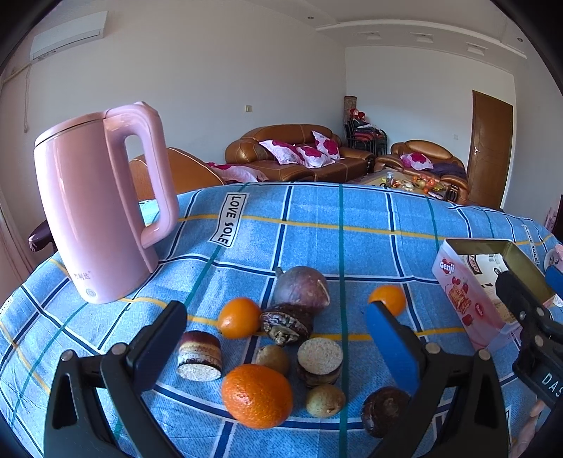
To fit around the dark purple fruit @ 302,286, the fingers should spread four centimetres.
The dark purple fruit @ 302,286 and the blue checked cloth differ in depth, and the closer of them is the dark purple fruit.
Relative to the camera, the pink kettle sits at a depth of eighteen centimetres.
